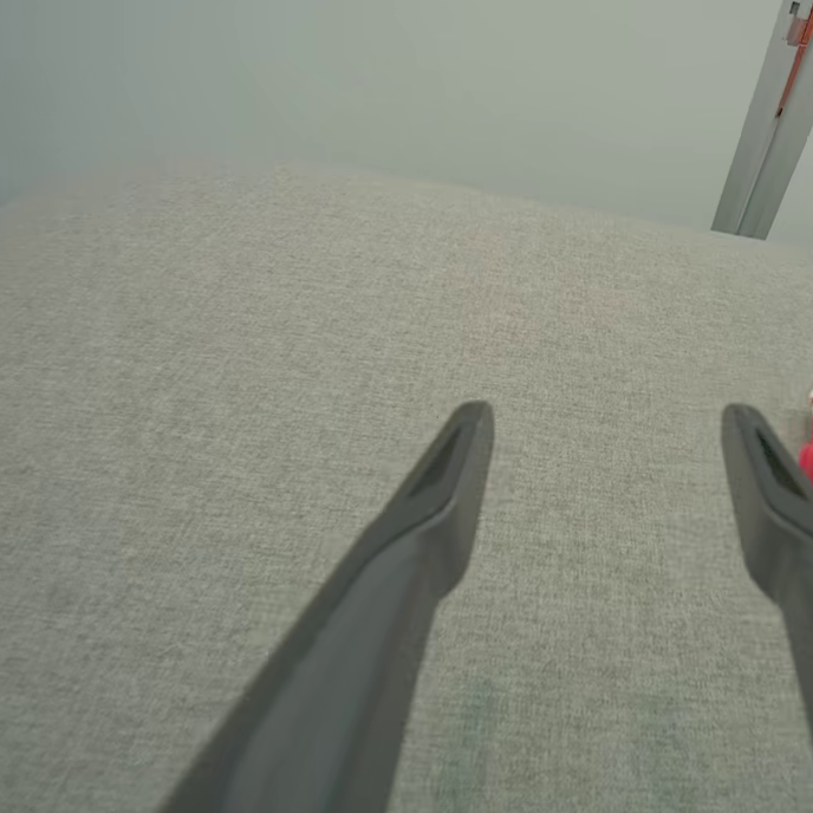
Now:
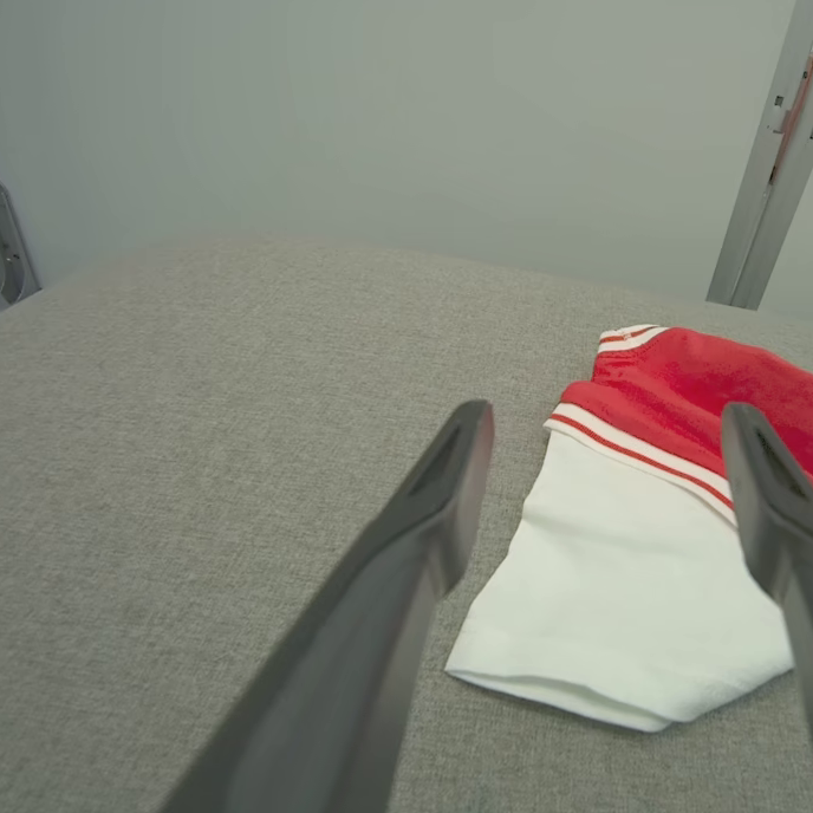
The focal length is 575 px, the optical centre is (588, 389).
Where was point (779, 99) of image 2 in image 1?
[794, 6]
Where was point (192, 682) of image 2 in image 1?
[131, 682]
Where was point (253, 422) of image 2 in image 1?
[205, 367]
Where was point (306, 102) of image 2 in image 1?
[268, 11]
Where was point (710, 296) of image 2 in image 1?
[716, 224]
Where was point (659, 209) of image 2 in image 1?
[661, 133]
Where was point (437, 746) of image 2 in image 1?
[432, 752]
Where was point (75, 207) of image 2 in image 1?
[22, 138]
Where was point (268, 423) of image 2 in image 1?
[223, 368]
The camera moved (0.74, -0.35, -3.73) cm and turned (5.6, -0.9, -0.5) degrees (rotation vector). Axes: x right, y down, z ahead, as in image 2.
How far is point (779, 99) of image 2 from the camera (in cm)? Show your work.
Same point in image 1: (794, 6)
Lens distortion: too large to triangulate
Depth ≈ 64.9 cm
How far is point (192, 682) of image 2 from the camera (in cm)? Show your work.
Same point in image 1: (131, 682)
Lens distortion: too large to triangulate
Depth ≈ 17.1 cm
